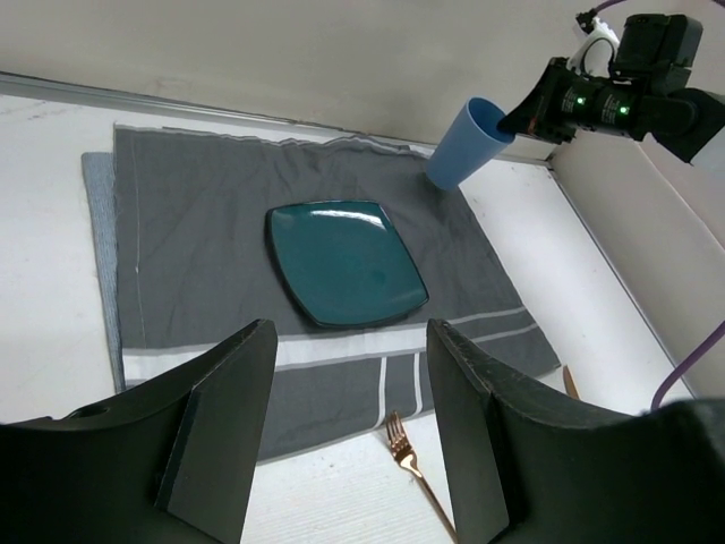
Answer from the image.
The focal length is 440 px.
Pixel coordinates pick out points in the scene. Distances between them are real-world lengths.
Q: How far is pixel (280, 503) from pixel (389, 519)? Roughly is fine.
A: 11cm
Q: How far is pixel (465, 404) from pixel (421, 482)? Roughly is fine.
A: 41cm
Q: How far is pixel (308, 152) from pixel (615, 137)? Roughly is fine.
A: 64cm
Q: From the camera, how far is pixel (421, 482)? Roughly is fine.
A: 45cm
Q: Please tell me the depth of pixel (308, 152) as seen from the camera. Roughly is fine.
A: 64cm
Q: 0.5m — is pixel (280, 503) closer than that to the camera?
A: yep
